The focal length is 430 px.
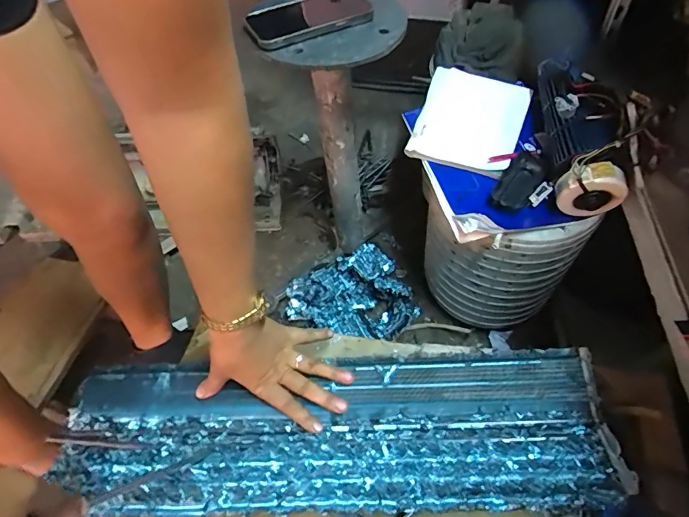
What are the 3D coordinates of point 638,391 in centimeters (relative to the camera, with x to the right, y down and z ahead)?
(31.4, 14.2, 43.9)

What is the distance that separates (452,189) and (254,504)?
490 mm

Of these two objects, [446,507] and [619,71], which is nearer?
[446,507]

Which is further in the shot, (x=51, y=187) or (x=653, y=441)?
(x=51, y=187)

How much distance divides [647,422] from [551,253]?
272mm

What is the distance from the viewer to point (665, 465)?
42.2 cm

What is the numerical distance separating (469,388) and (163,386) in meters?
0.35

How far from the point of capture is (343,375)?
0.49m

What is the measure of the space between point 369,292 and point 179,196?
0.66m

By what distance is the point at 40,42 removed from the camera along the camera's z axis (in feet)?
1.48

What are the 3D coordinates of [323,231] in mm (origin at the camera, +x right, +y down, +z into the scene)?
(-51, -70, 1137)

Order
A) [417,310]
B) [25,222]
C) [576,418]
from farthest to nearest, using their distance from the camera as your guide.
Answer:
[25,222] > [417,310] > [576,418]

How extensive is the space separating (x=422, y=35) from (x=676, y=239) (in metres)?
0.83

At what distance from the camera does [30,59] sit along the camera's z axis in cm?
44.7

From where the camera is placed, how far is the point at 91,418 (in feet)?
1.71

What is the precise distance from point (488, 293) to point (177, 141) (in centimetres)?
60.0

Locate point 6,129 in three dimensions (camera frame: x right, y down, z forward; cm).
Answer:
(-33.6, -12.9, 46.4)

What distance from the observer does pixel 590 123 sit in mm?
574

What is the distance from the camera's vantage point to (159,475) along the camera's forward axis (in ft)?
1.50

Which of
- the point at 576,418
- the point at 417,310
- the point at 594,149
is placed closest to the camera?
the point at 576,418

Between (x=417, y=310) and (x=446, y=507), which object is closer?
(x=446, y=507)

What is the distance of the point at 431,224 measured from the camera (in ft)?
2.63

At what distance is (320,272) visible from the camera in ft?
3.21
